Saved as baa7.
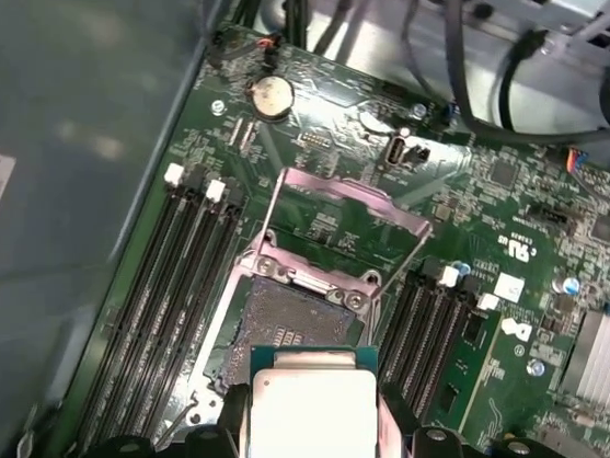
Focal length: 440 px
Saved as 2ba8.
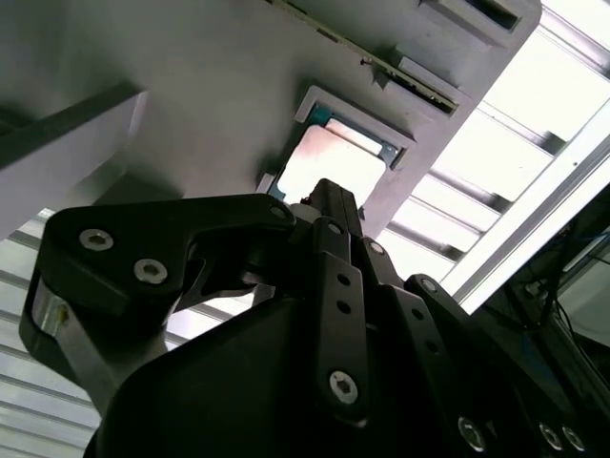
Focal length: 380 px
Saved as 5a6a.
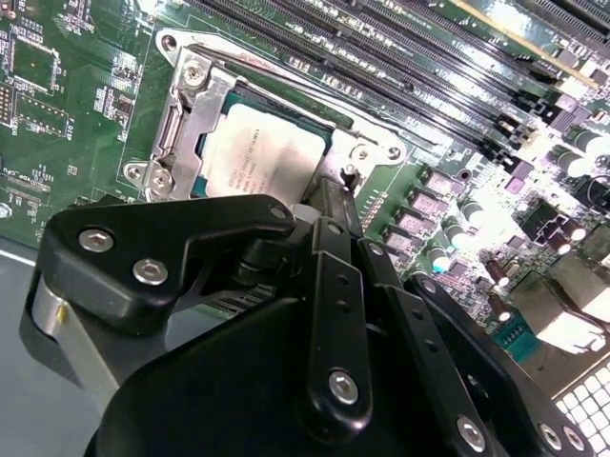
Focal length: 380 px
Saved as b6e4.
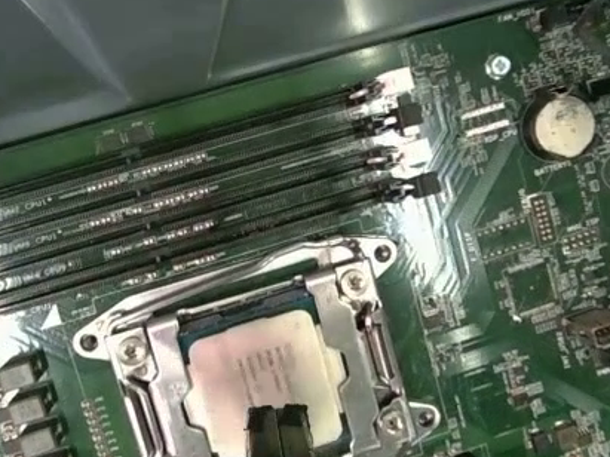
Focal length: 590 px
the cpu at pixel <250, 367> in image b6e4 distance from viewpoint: 17.9 centimeters
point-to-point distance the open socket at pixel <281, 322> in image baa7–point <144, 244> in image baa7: 7.8 centimeters
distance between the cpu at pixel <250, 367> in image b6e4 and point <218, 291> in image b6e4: 2.4 centimeters
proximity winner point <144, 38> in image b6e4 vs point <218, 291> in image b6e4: point <144, 38> in image b6e4
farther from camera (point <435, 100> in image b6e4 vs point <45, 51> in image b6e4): point <435, 100> in image b6e4
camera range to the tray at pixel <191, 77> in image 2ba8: 17.6 centimeters
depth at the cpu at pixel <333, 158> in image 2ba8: 17.9 centimeters
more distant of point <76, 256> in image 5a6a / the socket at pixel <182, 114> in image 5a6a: the socket at pixel <182, 114> in image 5a6a
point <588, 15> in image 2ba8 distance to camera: 16.2 centimeters
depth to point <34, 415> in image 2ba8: 33.8 centimeters
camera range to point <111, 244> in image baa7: 19.7 centimeters
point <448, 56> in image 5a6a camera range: 13.4 centimeters
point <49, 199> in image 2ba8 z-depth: 13.4 centimeters
